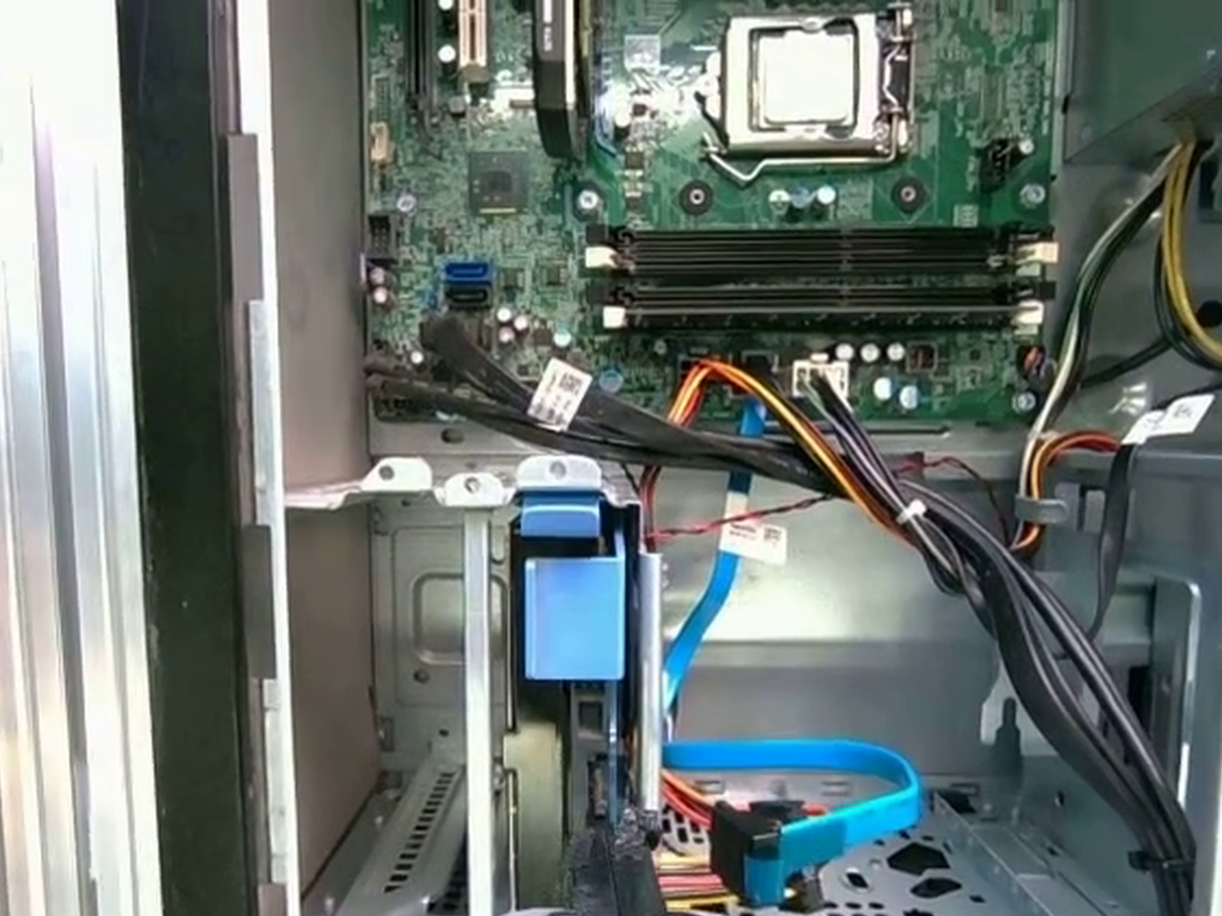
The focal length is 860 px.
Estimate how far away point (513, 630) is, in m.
0.187
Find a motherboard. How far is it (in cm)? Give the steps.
Position in the image: (784, 189)
Edges: (370, 211), (1047, 211)
Size in the image = 1047 − 370 = 677 px
True size ≈ 24.0 cm
Depth = focal length × true size ÷ size in the image = 860 × 24.0 ÷ 677 = 30.5 cm
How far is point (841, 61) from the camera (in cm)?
29.6
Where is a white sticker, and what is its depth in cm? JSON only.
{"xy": [563, 385], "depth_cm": 24.4}
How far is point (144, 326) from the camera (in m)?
0.163
